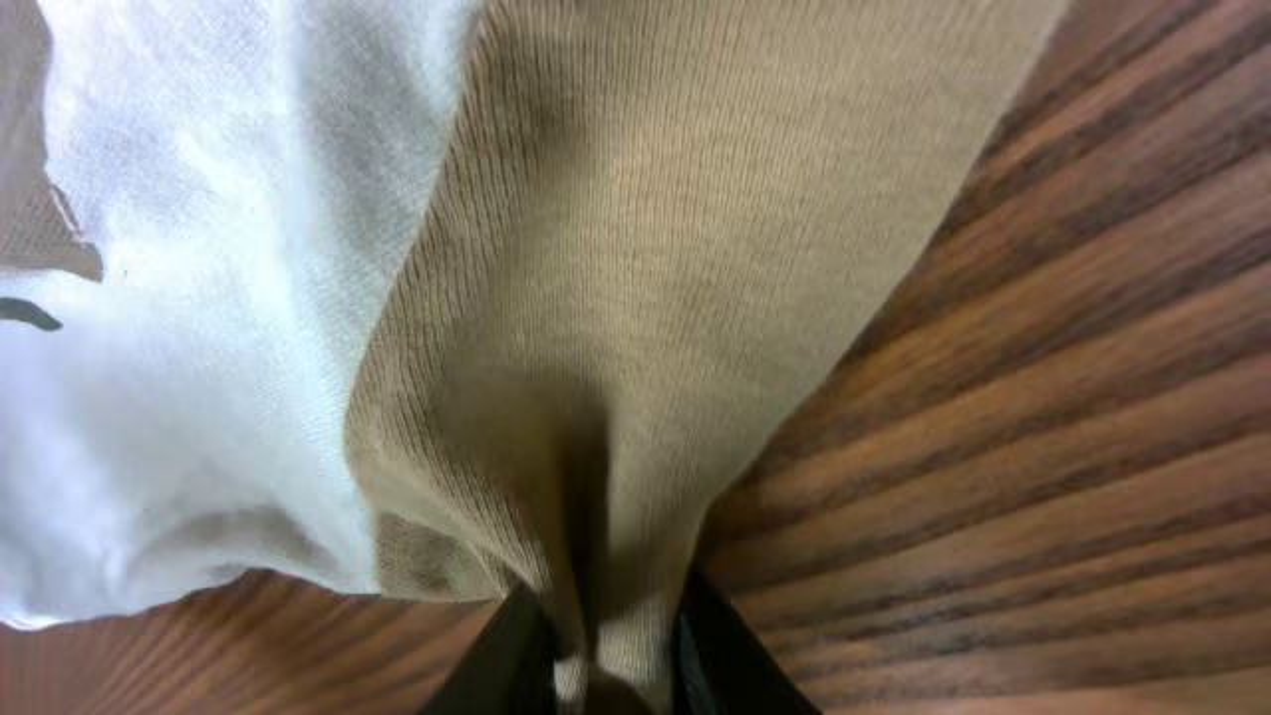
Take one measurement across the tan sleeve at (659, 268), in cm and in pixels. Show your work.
Physical span ≈ 4.4 cm
Opposite edges: (449, 149), (831, 365)
Apparent span = √((831 - 449)² + (365 - 149)²) = 439 px
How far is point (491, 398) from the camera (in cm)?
7.7
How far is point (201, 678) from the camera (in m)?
0.21
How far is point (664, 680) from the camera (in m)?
0.08
